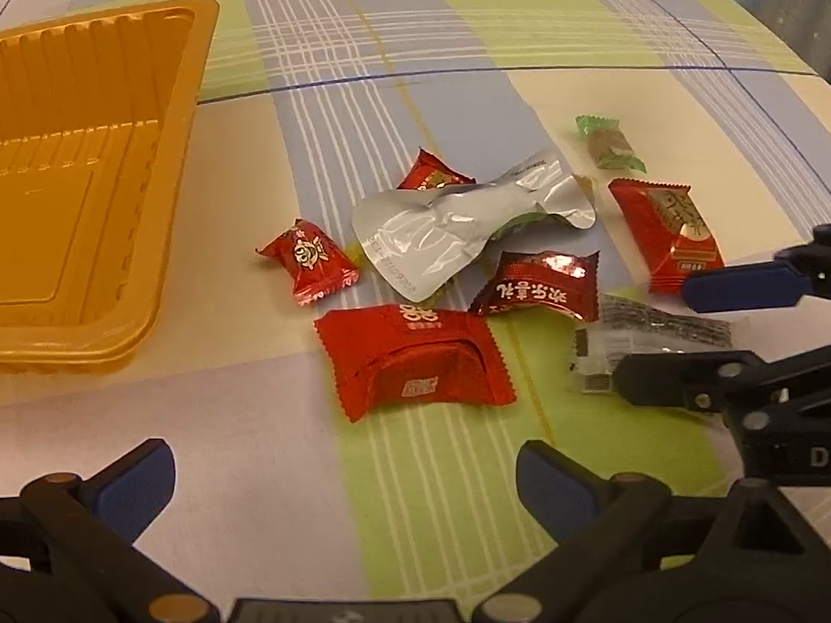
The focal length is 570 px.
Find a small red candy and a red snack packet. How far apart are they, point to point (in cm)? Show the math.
Small red candy: pixel (676, 243), depth: about 22.1 cm
Red snack packet: pixel (392, 353), depth: about 19.2 cm
Difference across the image: about 13.8 cm
Depth difference = 22.1 - 19.2 = 2.9 cm
Total distance = sqrt(difference across the image^2 + depth difference^2) = sqrt(13.8^2 + 2.9^2) = 14.1 cm
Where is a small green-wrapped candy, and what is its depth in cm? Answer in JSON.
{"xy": [609, 147], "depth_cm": 27.7}
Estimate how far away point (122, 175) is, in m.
0.274
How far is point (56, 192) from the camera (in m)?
0.268
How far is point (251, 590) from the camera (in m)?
0.170
